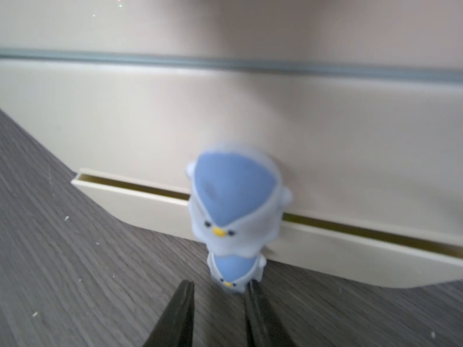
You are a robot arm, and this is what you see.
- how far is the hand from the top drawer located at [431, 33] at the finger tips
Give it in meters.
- 0.102 m
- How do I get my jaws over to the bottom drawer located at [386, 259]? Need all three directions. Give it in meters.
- Right: 0.064 m, up: 0.025 m, back: 0.006 m
